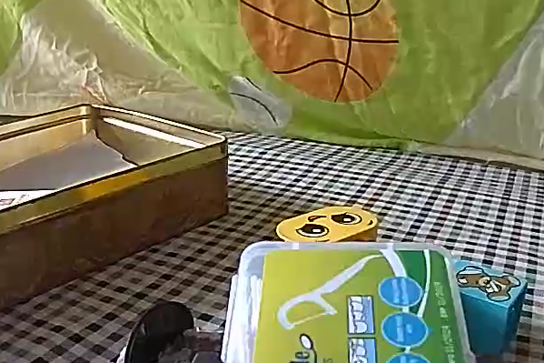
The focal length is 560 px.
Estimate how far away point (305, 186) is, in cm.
44.4
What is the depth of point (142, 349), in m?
0.18
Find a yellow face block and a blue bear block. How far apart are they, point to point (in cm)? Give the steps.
Yellow face block: at (336, 224), depth ~ 30.2 cm
Blue bear block: at (492, 298), depth ~ 23.6 cm
Gap across the image ~ 7.6 cm
Depth gap = 30.2 - 23.6 = 6.6 cm
Straight-line distance = sqrt(gap across the image**2 + depth gap**2) = sqrt(7.6**2 + 6.6**2) = 10.1 cm
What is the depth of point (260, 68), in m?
0.52
